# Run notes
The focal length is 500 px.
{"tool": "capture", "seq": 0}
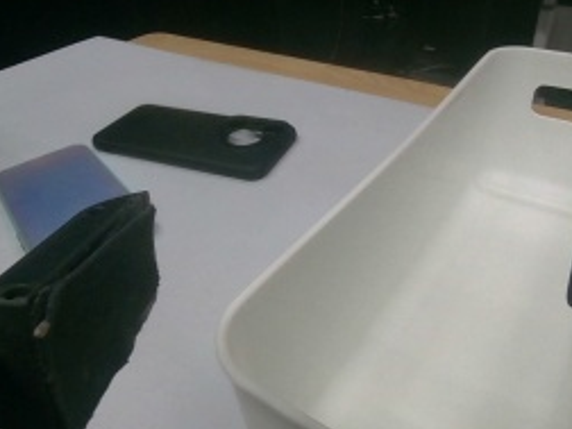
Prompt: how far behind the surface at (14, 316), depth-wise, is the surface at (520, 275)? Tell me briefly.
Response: Something like 208 mm.

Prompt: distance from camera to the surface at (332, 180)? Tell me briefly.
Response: The camera is 364 mm from the surface at (332, 180).

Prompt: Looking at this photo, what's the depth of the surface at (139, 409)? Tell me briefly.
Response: 231 mm, roughly.

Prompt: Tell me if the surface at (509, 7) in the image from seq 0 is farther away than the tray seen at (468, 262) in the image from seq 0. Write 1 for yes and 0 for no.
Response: 1

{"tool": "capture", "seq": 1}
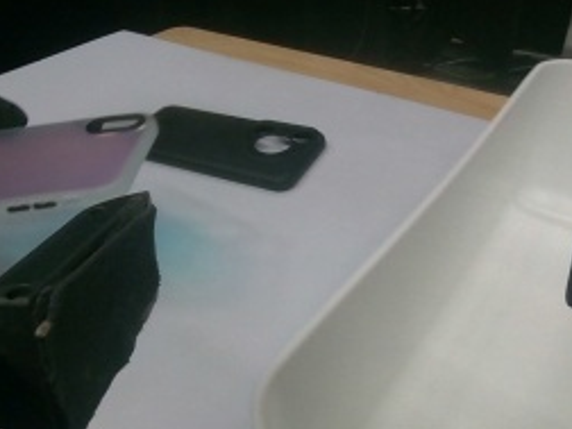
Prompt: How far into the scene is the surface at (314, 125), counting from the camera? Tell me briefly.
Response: It's 427 mm away.

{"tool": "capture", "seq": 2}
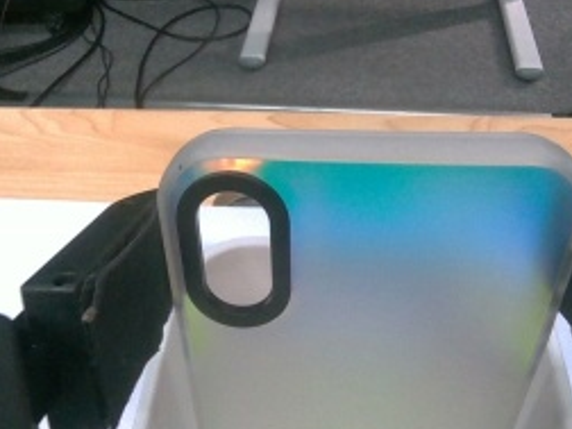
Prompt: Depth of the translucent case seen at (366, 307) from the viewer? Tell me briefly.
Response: I'd estimate 80 mm.

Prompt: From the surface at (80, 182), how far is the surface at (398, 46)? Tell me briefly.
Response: It comes to 1268 mm.

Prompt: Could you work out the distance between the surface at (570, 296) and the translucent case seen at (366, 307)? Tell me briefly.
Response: It comes to 38 mm.

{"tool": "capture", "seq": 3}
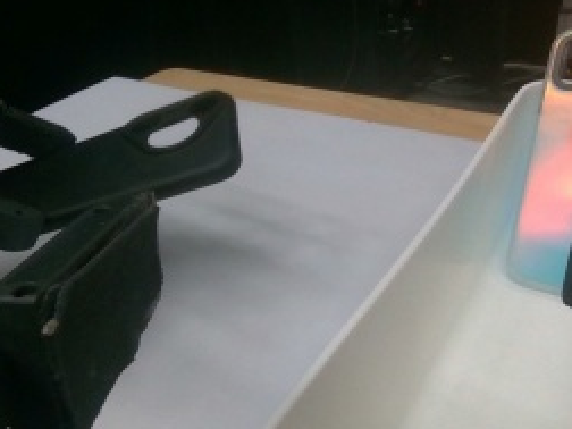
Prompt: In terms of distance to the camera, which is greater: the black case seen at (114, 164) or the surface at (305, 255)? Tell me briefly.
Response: Looks like the surface at (305, 255).

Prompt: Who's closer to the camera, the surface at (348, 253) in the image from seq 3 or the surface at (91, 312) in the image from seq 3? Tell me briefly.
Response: The surface at (91, 312) in the image from seq 3 is nearer.

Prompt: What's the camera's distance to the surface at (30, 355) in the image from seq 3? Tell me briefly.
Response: Somewhere near 65 mm.

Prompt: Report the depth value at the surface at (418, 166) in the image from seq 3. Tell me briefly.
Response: 398 mm.

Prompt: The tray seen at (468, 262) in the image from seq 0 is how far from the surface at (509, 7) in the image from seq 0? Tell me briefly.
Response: Estimated: 1564 mm.

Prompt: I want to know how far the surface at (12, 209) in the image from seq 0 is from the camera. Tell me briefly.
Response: The camera is 357 mm from the surface at (12, 209) in the image from seq 0.

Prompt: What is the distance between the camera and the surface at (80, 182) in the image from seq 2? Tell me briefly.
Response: The camera is 312 mm from the surface at (80, 182) in the image from seq 2.

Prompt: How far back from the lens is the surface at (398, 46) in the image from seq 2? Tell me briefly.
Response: Roughly 1398 mm.

